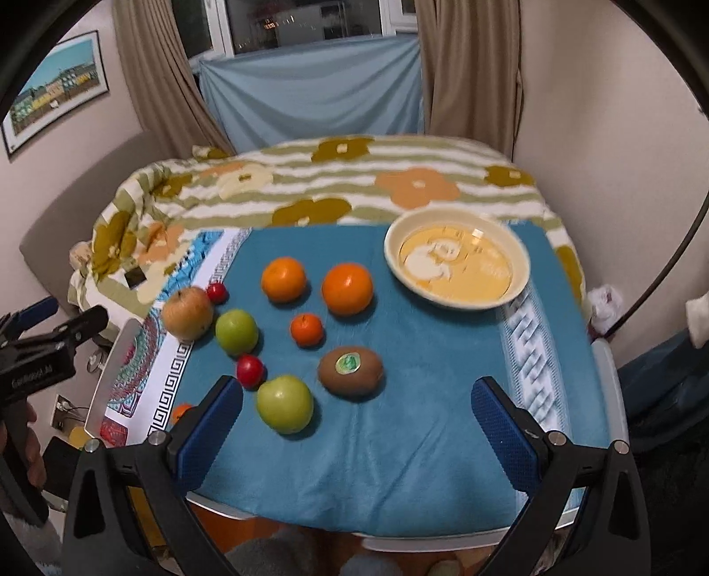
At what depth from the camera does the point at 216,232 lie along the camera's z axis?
47.8 centimetres

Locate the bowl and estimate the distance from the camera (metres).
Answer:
(523, 270), 0.305 metres

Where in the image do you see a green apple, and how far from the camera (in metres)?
[285, 403], 0.219 metres

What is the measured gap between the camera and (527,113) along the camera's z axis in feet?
2.963

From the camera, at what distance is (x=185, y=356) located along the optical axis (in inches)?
12.08

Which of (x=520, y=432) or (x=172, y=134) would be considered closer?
(x=520, y=432)

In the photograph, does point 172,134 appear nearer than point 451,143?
No

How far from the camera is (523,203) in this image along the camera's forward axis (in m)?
0.722

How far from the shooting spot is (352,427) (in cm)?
24.3

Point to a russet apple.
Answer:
(186,313)

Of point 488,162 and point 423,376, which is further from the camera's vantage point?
point 488,162

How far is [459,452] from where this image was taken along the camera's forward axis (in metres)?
0.214

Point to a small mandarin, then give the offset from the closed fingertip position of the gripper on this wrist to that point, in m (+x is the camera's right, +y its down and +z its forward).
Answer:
(306, 329), offset (-0.054, -0.008, 0.158)

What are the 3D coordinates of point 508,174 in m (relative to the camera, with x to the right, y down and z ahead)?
(0.604, -0.508, 0.860)

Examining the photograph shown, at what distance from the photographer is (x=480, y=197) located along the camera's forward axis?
78.7cm

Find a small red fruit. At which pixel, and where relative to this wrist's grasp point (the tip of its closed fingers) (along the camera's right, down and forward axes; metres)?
(249, 371), offset (-0.113, 0.036, 0.135)

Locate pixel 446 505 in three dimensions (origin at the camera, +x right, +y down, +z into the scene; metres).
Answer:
(0.081, 0.181, 0.182)

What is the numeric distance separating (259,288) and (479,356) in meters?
0.301

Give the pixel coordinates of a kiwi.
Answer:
(350,370)

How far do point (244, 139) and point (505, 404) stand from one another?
1.881 m

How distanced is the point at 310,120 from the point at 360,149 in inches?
23.00

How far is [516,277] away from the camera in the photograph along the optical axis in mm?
317

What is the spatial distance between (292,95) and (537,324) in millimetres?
1654
